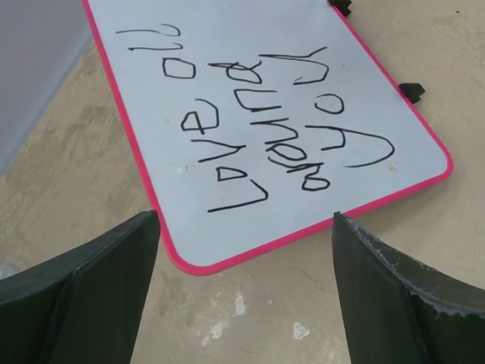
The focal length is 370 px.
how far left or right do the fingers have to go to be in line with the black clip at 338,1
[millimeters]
102 mm to the right
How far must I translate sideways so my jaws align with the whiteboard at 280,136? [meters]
0.024 m to the right
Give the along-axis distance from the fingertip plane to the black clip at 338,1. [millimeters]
361 mm
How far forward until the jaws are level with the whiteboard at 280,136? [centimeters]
15.1 cm
